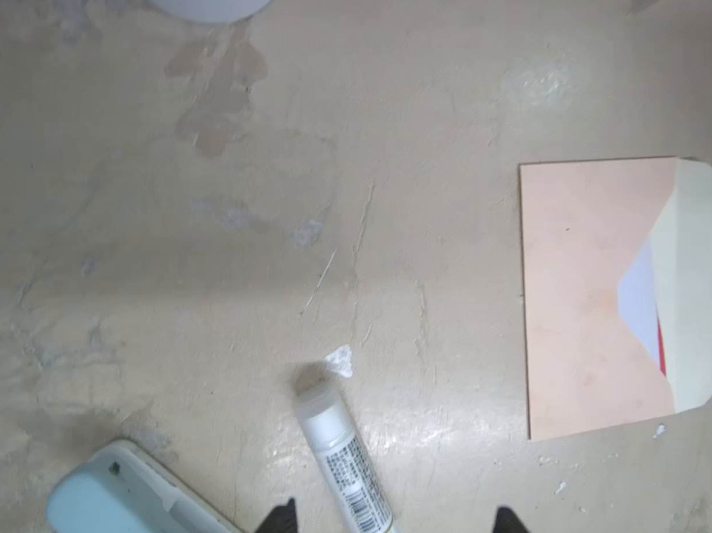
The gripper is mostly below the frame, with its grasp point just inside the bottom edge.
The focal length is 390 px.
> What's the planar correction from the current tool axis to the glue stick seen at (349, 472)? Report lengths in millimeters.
left by 20 mm, down by 73 mm
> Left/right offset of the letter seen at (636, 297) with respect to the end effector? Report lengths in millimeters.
right by 162 mm
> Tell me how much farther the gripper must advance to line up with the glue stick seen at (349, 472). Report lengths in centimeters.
~8.3 cm
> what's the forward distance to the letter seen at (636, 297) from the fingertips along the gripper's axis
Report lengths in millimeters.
~166 mm
